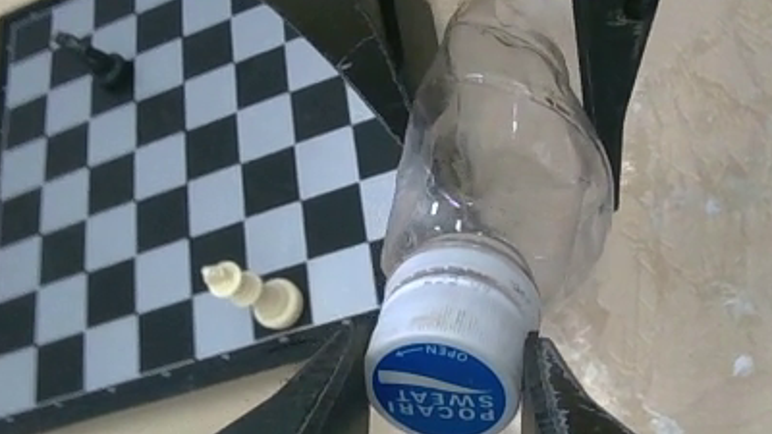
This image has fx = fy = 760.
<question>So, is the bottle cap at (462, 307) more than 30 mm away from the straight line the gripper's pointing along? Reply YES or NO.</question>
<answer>NO</answer>
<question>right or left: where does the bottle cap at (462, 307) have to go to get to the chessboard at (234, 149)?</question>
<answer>Left</answer>
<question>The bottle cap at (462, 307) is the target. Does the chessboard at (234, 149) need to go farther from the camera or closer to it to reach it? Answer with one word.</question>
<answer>Closer</answer>
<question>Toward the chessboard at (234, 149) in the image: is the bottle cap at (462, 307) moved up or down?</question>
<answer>Up</answer>
